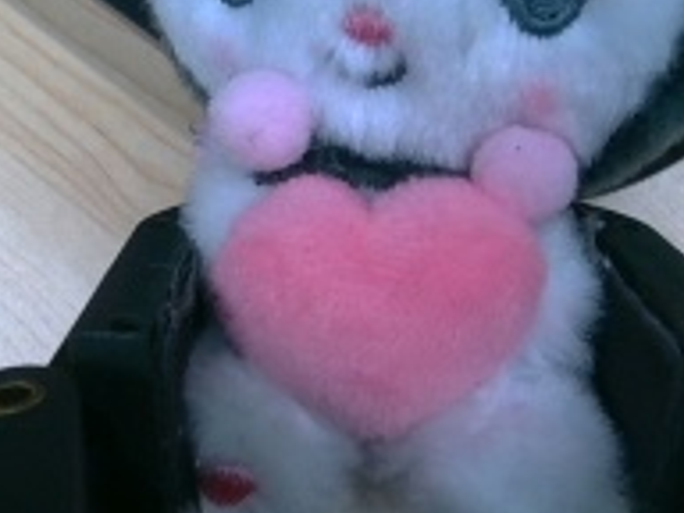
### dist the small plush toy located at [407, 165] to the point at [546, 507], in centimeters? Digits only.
3.5

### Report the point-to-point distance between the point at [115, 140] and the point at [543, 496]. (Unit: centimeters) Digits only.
16.2

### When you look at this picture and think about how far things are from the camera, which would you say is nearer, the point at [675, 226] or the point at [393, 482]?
point at [393, 482]

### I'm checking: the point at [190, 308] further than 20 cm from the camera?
nope

